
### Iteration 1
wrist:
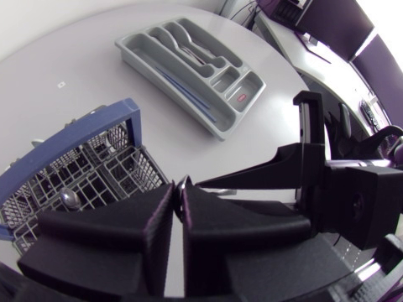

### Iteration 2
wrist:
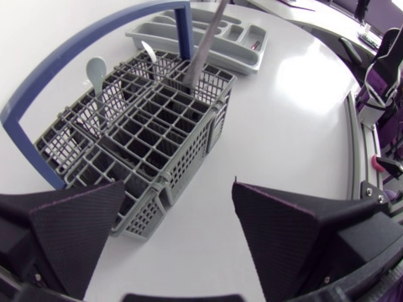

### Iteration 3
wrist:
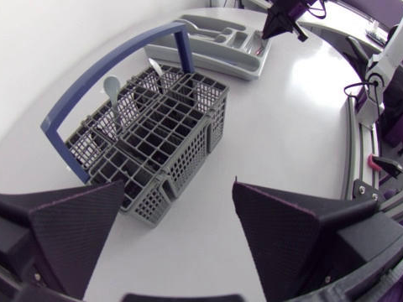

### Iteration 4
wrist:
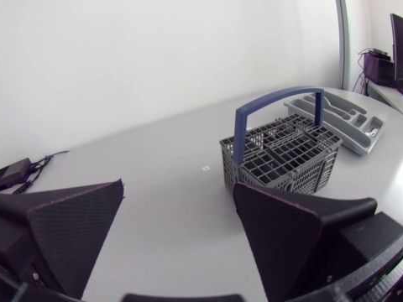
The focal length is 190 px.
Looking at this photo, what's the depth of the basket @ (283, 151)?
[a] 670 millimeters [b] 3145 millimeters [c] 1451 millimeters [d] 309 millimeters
[d] 309 millimeters
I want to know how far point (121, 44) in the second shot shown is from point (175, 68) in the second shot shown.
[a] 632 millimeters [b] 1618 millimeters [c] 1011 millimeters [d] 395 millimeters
[d] 395 millimeters
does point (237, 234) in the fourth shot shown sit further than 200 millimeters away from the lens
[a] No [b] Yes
[b] Yes
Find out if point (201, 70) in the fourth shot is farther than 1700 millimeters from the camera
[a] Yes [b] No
[b] No
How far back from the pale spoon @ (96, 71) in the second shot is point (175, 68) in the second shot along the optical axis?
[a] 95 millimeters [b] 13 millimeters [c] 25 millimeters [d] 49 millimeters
[d] 49 millimeters
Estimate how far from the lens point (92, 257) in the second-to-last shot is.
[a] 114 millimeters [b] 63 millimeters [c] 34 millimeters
[b] 63 millimeters
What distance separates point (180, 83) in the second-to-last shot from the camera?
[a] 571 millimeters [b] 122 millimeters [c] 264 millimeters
[c] 264 millimeters
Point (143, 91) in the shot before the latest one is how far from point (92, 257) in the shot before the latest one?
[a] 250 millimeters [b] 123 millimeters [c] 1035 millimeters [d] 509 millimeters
[a] 250 millimeters
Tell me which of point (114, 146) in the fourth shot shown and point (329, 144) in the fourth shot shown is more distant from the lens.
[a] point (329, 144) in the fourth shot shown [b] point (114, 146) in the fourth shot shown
[b] point (114, 146) in the fourth shot shown
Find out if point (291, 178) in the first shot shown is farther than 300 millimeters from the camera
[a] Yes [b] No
[b] No
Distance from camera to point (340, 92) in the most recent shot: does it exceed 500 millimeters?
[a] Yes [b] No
[a] Yes
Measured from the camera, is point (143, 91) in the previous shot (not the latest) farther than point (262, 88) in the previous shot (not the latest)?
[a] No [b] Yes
[a] No
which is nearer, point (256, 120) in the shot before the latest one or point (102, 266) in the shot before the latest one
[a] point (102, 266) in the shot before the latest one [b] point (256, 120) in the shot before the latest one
[a] point (102, 266) in the shot before the latest one
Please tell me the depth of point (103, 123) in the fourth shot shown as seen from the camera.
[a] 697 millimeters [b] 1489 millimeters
[a] 697 millimeters
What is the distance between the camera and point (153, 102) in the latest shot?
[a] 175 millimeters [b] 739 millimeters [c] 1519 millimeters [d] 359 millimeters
[b] 739 millimeters
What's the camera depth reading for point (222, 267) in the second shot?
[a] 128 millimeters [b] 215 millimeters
[b] 215 millimeters
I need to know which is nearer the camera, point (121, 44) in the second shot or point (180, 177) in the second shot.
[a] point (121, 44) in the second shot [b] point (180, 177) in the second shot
[b] point (180, 177) in the second shot
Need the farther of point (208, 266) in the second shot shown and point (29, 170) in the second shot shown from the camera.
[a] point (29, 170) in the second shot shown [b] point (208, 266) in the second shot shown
[a] point (29, 170) in the second shot shown
